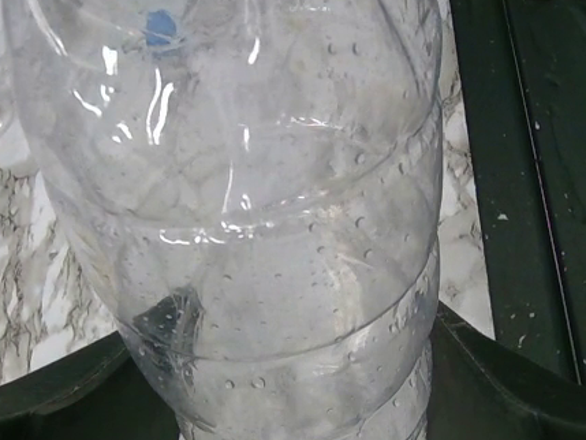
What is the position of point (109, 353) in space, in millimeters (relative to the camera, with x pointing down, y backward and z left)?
(25, -101, 34)

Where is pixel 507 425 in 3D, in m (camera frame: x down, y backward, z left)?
(0.027, -0.068, -0.029)

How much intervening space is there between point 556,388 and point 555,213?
0.763 feet

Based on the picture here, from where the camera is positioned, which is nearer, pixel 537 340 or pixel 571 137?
pixel 537 340

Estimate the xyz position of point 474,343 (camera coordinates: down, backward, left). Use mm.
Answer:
(24, -101, -35)

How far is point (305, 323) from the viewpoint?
71 mm

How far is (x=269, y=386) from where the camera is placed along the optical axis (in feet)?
0.23

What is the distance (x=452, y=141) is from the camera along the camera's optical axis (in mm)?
318

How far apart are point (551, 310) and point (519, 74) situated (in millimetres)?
153

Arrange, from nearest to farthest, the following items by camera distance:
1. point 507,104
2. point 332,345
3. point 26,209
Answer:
point 332,345 → point 507,104 → point 26,209

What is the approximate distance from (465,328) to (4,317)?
334 mm

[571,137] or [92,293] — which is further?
[92,293]

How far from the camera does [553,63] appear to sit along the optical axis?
0.32 meters

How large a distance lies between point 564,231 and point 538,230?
1.3cm

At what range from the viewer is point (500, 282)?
0.913 ft

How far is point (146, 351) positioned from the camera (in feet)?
0.35

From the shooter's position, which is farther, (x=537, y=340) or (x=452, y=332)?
(x=537, y=340)

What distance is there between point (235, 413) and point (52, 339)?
0.30 metres

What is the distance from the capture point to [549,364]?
0.836 ft

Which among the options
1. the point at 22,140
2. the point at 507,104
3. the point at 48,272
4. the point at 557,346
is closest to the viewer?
the point at 557,346

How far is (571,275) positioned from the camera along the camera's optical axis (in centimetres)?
26.9

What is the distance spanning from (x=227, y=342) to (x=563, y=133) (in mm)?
291

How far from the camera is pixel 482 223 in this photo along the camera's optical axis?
296mm
